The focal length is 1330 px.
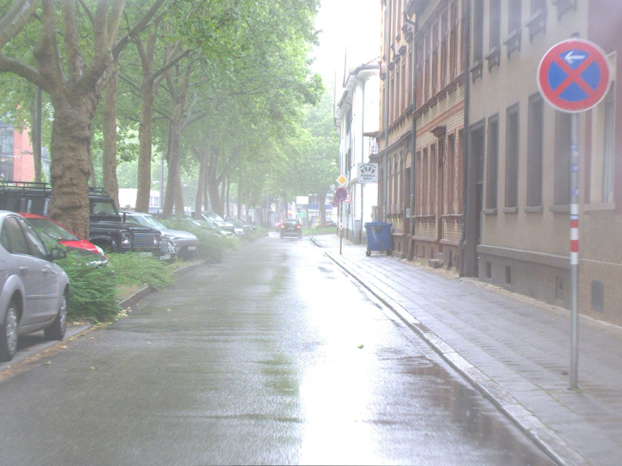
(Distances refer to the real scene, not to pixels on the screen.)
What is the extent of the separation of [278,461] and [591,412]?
314 centimetres

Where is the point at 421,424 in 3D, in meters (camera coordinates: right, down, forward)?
(0.78, 1.34, 9.39)

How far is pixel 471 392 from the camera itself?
36.3ft

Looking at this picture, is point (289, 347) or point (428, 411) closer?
point (428, 411)

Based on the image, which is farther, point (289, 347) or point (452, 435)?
point (289, 347)

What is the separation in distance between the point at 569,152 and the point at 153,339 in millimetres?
8273

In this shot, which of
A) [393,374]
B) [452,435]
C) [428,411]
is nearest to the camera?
[452,435]

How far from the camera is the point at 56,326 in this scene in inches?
605

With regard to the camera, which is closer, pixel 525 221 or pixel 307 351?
pixel 307 351

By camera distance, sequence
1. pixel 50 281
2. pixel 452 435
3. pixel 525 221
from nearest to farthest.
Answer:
pixel 452 435 < pixel 50 281 < pixel 525 221

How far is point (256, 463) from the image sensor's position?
7.89 m

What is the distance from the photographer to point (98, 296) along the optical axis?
59.9ft

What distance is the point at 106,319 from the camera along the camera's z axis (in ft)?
60.0

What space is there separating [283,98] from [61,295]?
4512 cm

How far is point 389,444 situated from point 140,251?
19312 millimetres

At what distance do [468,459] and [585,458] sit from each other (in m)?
0.71

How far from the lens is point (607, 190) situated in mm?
18304

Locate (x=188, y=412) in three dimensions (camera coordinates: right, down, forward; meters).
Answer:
(-0.90, 1.31, 9.79)

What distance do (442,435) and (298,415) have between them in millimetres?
1242

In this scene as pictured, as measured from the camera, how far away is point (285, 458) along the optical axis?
806 cm

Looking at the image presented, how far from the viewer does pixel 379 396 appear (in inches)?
425

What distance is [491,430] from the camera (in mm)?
10816

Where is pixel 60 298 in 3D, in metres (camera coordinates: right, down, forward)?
(-2.75, 0.72, 14.60)
